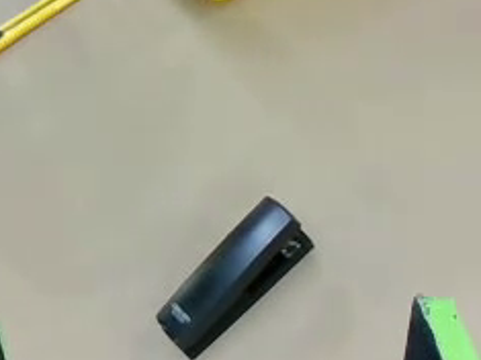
How much length does the black stapler at x=269, y=242 have? No need to be exact. -> 4 in
I'd like the distance from the camera to the black stapler at x=269, y=242. No need to be exact. -> 19 in
